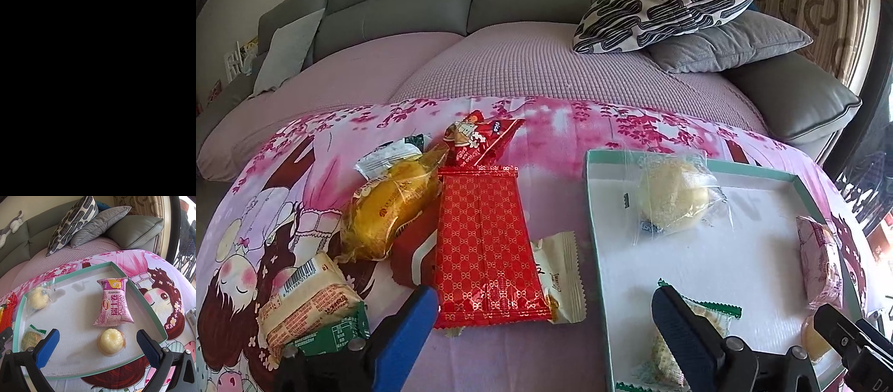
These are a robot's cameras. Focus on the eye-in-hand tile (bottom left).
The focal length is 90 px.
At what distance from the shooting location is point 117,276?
9.29 inches

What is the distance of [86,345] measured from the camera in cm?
13.9

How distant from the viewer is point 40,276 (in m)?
0.33

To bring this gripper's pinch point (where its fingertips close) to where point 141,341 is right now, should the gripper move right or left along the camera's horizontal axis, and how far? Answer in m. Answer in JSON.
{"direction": "right", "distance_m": 0.050}

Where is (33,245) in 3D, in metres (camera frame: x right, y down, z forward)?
(-0.652, -0.519, 0.691)

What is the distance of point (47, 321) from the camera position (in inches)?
7.08

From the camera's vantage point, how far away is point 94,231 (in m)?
0.41

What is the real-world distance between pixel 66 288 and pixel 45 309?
8.0 centimetres

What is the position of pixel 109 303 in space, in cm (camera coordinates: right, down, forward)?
(1.8, 1.5, 14.5)

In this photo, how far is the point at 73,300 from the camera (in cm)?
21.1

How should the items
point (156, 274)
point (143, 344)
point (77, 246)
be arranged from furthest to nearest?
point (77, 246) → point (156, 274) → point (143, 344)

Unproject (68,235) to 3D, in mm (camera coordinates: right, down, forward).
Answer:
(-148, -306, 397)

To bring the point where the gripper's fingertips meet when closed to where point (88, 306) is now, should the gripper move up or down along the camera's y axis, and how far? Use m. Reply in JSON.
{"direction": "up", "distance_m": 0.023}

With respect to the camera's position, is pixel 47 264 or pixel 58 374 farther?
pixel 47 264

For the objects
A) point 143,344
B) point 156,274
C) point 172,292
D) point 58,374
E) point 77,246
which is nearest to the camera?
point 143,344

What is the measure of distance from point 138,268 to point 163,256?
0.71m

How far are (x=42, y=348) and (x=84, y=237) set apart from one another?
498mm

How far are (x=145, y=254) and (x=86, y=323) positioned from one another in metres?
0.34

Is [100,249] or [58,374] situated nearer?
[58,374]

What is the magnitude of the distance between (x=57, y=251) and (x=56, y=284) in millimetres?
323

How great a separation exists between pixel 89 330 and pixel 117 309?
6.4 cm

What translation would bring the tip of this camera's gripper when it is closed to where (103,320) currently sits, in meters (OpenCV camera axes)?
(0.008, -0.007, 0.016)

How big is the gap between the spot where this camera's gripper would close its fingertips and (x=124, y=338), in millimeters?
51

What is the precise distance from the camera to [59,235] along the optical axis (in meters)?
0.39

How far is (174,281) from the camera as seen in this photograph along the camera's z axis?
0.20m

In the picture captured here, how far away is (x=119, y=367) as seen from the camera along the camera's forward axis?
10.5cm

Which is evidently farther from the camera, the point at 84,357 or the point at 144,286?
the point at 144,286
